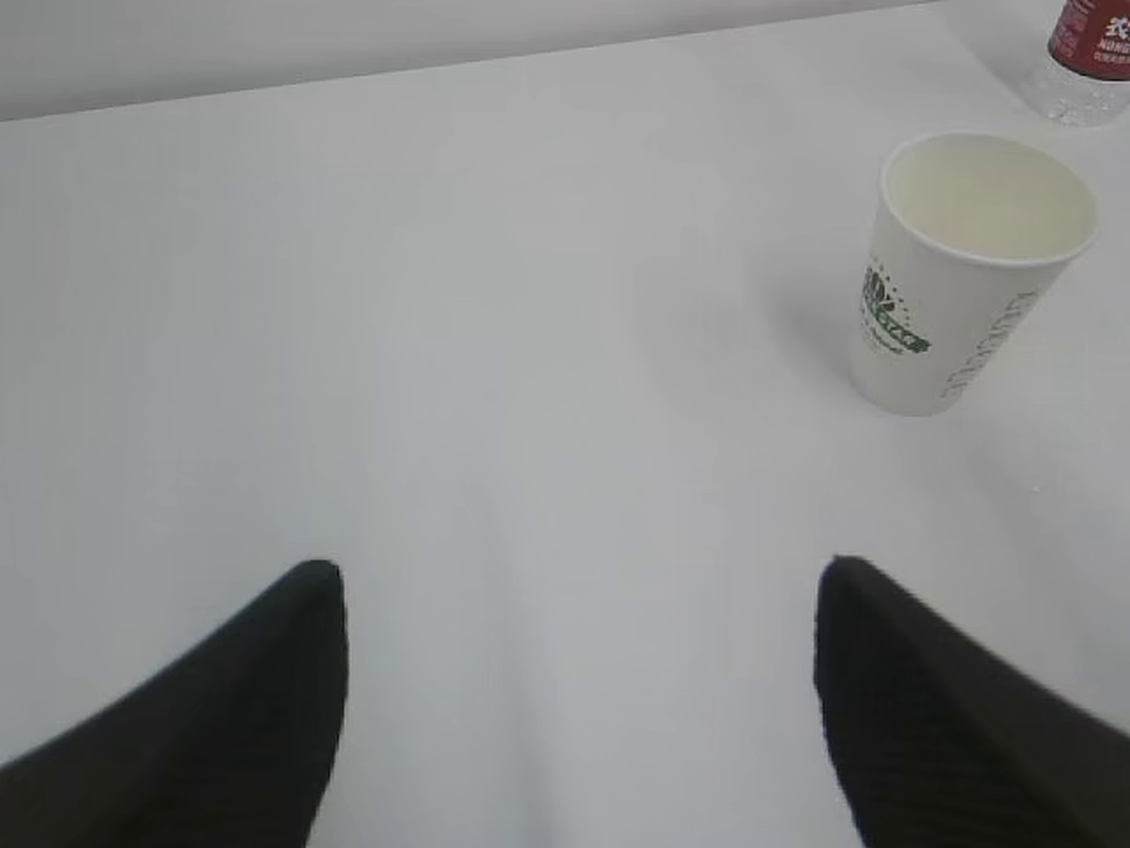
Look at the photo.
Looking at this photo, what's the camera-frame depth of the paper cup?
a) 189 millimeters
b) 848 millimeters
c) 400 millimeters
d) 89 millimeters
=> c
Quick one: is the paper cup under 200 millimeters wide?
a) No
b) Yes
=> b
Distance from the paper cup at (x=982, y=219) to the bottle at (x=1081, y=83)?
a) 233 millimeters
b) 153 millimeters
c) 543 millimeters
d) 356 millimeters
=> a
